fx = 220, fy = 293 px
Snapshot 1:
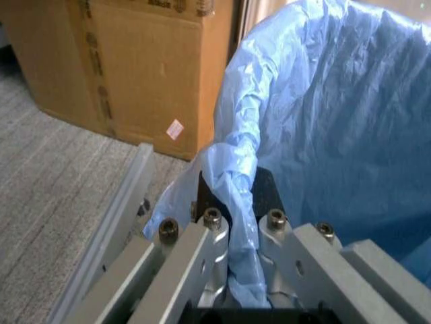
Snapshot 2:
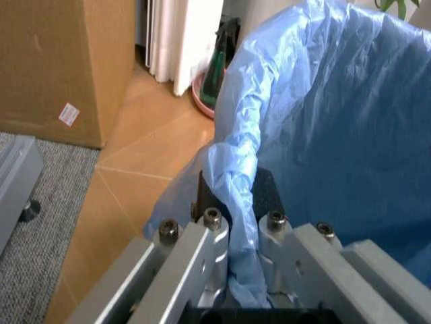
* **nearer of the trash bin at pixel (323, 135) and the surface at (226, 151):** the surface at (226, 151)
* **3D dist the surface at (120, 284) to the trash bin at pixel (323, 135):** 0.190 m
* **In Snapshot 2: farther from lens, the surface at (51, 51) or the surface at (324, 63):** the surface at (51, 51)
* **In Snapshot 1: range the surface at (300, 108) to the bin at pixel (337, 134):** 0.042 m
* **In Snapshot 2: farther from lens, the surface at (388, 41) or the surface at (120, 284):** the surface at (388, 41)
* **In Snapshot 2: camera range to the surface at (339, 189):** 0.220 m
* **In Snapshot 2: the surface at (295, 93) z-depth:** 0.164 m
